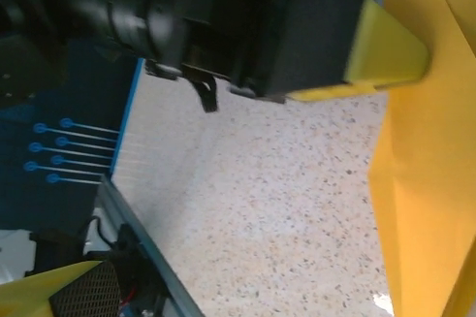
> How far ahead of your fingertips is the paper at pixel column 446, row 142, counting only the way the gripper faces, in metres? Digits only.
0.079
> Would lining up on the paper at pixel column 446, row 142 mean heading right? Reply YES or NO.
YES
